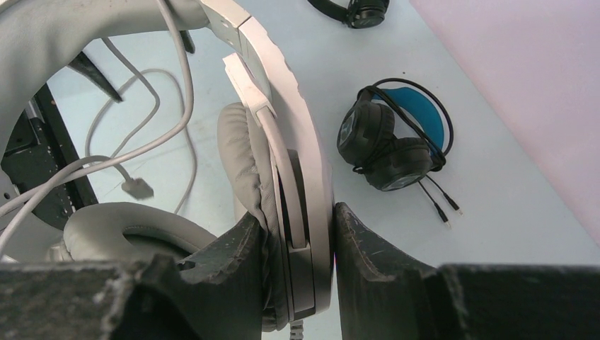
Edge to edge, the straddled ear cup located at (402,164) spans 3.8 inches.
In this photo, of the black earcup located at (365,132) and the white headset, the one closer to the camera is the white headset.
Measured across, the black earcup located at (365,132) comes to 3.7 inches.
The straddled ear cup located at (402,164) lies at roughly 16.6 inches from the camera.
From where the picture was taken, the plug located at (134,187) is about 16.6 inches away.
